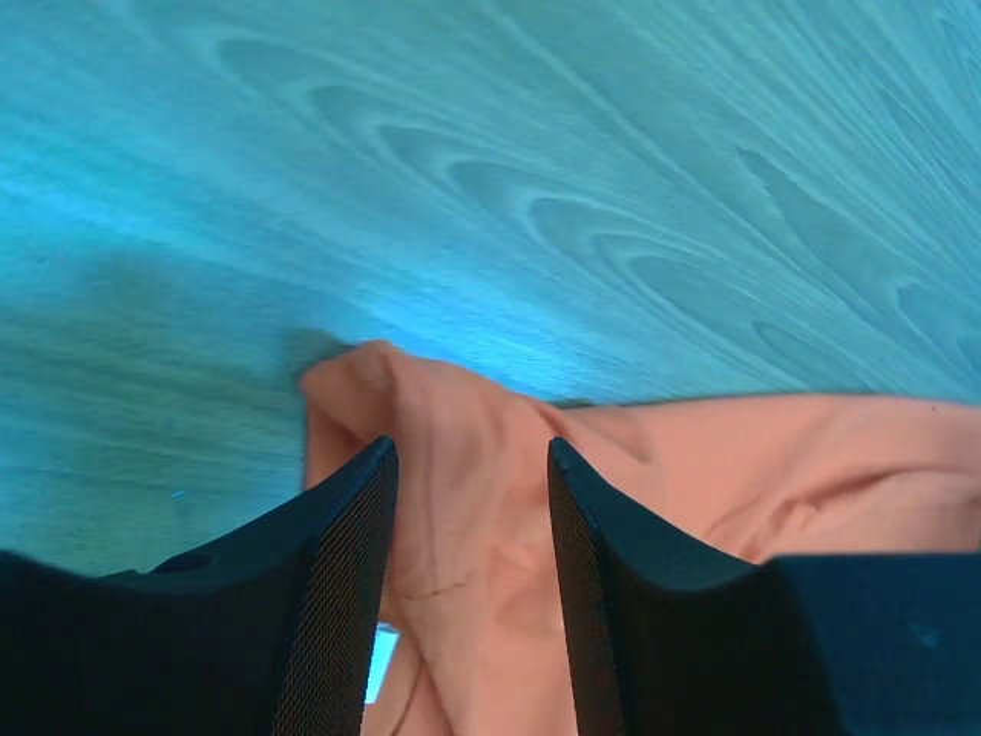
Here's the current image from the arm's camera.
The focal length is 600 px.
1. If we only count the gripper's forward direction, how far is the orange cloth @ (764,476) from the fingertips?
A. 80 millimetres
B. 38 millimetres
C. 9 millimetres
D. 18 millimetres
A
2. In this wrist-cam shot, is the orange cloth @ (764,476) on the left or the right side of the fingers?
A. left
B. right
B
